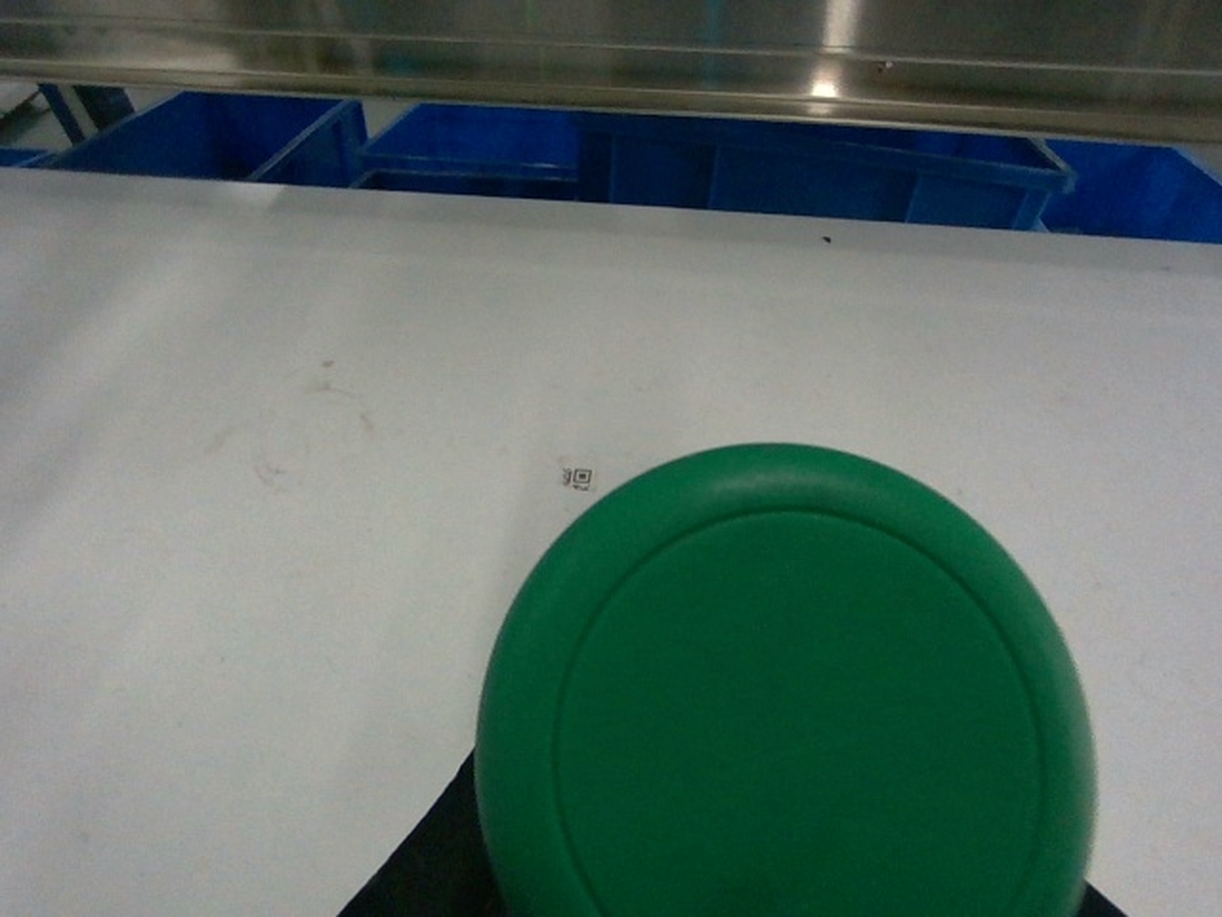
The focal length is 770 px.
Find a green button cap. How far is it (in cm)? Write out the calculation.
Position in the image: (783, 692)
Opposite edges: (487, 681), (1075, 681)
Size in the image = 1075 - 487 = 588 px
Real size ≈ 5.4 cm
Depth = focal length · real size / size in the image = 770 · 5.4 / 588 = 7.1 cm
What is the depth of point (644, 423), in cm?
38.6
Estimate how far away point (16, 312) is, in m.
0.447
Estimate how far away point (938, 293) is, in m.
0.454
